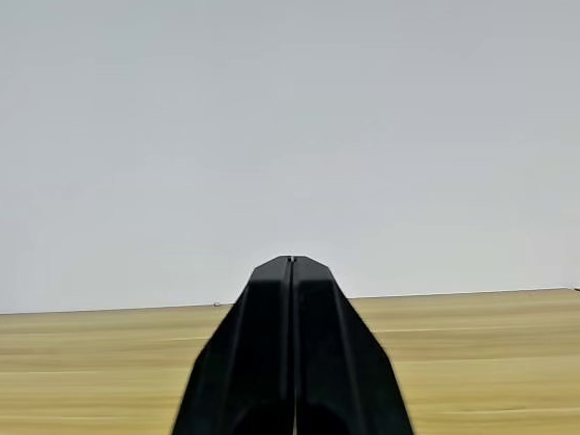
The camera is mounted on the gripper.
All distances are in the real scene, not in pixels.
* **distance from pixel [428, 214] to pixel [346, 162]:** 195 millimeters.
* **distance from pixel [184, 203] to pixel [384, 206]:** 422 millimeters.
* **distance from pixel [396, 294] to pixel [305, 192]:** 293 millimeters.
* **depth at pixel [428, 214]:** 628 millimeters.
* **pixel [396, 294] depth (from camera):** 661 millimeters.
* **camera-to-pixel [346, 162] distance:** 634 millimeters.
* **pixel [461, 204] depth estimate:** 618 millimeters.
